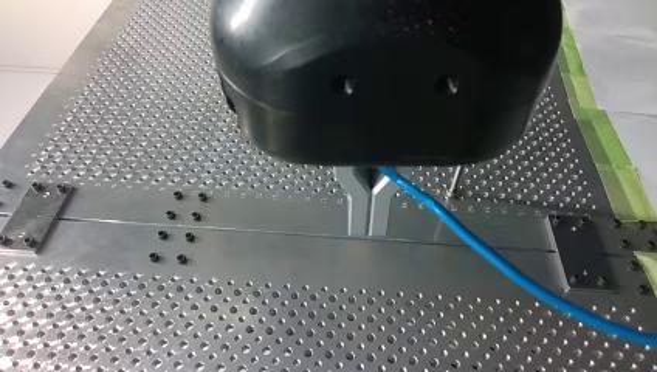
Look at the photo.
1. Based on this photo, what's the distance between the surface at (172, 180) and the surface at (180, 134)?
Approx. 87 mm
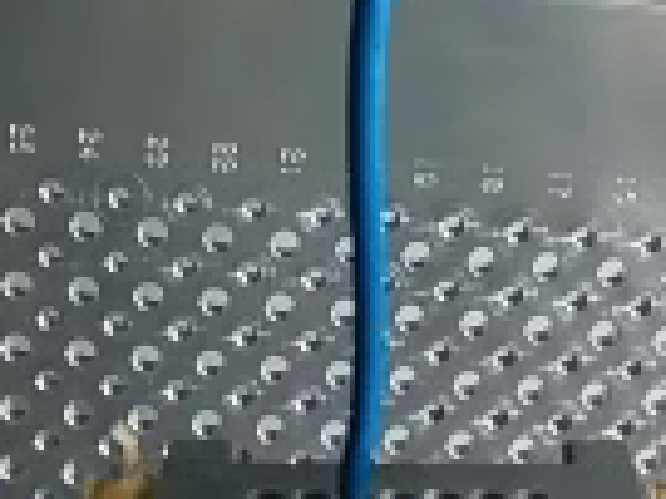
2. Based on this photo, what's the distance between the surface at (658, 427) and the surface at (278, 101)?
Approx. 155 mm
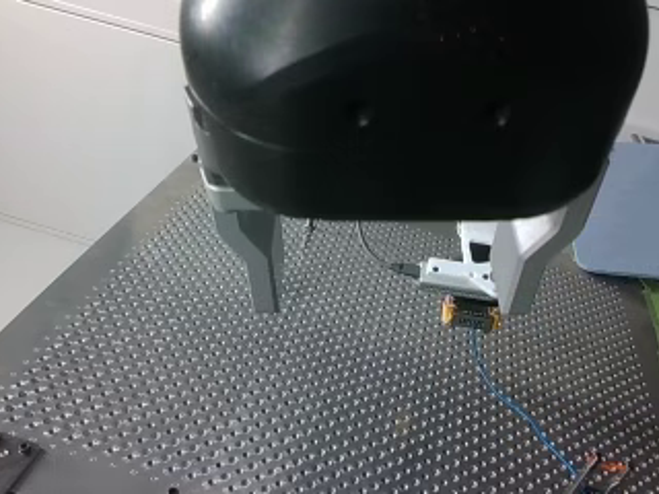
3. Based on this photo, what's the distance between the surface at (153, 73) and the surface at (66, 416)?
Approx. 1195 mm
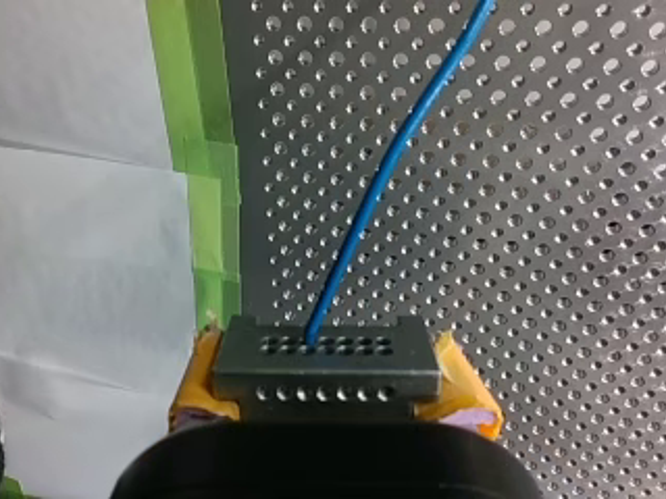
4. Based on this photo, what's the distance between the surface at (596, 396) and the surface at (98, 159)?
Approx. 413 mm
